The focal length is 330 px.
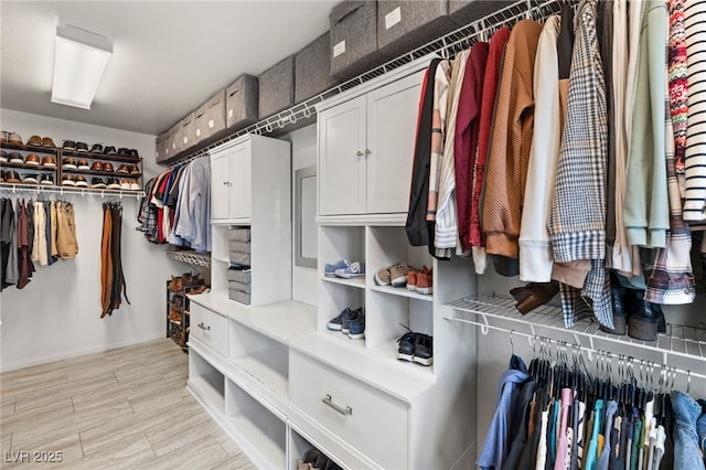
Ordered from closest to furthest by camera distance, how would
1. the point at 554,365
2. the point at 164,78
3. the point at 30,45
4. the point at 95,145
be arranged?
1. the point at 554,365
2. the point at 30,45
3. the point at 164,78
4. the point at 95,145

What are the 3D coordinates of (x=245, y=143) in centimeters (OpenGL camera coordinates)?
(-78, 66, -242)

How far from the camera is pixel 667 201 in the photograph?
692mm

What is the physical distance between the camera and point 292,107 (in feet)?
6.90

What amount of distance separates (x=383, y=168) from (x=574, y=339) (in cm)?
98

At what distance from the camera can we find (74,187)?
3.34 m

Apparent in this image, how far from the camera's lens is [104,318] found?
3.70 meters

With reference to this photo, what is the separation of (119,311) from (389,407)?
12.5 ft

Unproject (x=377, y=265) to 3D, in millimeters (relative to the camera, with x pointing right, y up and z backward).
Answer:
(115, -140, -1546)

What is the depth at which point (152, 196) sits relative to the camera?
132 inches

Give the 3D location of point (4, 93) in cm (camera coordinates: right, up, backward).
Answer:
(-283, 115, -272)

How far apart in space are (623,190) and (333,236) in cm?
132

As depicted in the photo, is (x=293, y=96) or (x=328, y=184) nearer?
(x=328, y=184)

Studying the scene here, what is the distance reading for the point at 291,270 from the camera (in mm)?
2631

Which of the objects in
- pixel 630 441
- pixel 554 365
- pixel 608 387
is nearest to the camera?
pixel 630 441

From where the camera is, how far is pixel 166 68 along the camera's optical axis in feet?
7.56

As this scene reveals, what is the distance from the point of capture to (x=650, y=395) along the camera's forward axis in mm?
1013

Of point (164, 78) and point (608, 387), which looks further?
point (164, 78)

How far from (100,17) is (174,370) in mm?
2815

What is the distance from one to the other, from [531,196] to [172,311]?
4.10m

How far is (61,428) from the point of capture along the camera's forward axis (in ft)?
7.44

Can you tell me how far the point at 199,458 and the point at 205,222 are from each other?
68.7 inches

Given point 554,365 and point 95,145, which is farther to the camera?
point 95,145
